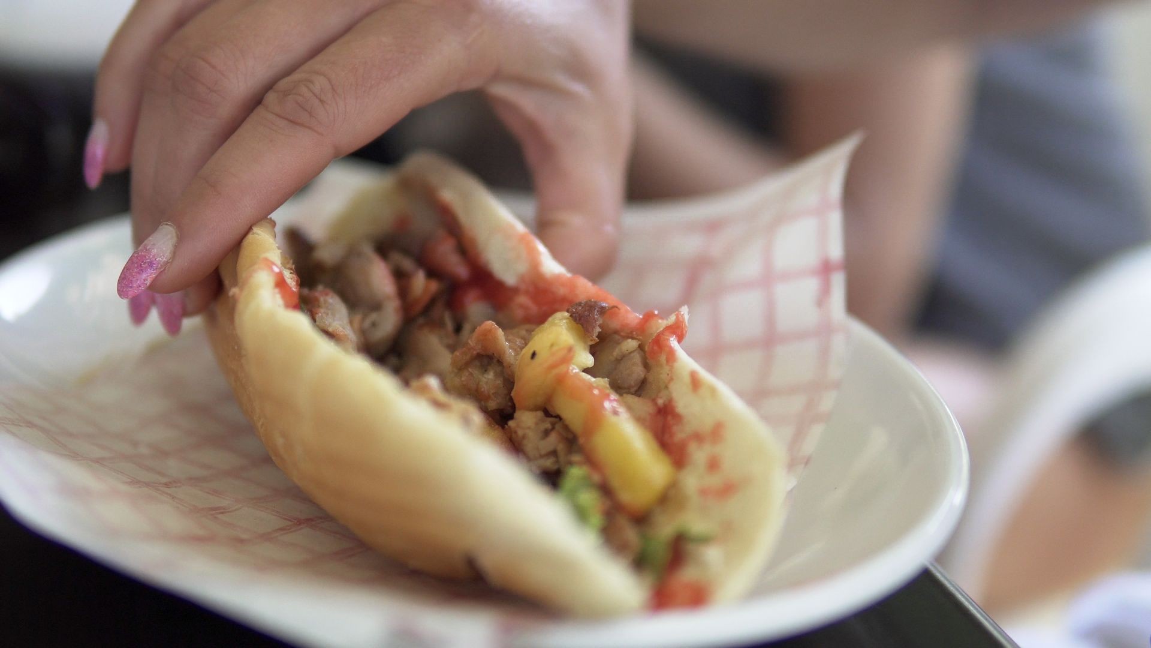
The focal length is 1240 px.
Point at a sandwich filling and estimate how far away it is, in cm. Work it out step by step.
Position in the image: (524, 387)
Opposite edges: (286, 232), (720, 554)
Size in the image = √((720 - 286)² + (554 - 232)²) = 540 px
True size ≈ 10.5 cm
Distance = focal length × true size / size in the image = 1240 × 10.5 / 540 = 24.1 cm
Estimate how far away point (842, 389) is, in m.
0.27
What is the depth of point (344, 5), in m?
0.26
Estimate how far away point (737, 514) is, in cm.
21.5
